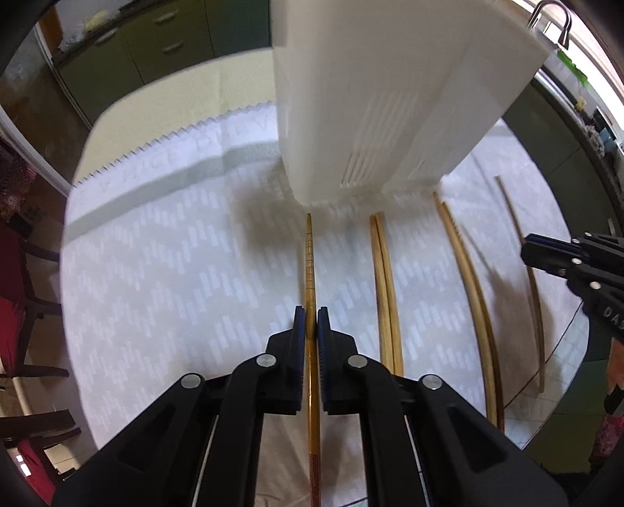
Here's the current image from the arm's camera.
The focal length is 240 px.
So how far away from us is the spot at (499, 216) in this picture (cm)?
~18.3 cm.
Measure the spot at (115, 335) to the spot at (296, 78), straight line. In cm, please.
~19.8 cm.
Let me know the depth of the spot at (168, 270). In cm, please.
~14.7 cm.
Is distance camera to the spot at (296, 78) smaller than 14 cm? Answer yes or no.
Yes.
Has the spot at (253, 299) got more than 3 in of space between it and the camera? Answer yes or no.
Yes.
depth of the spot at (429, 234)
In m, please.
~0.169 m.
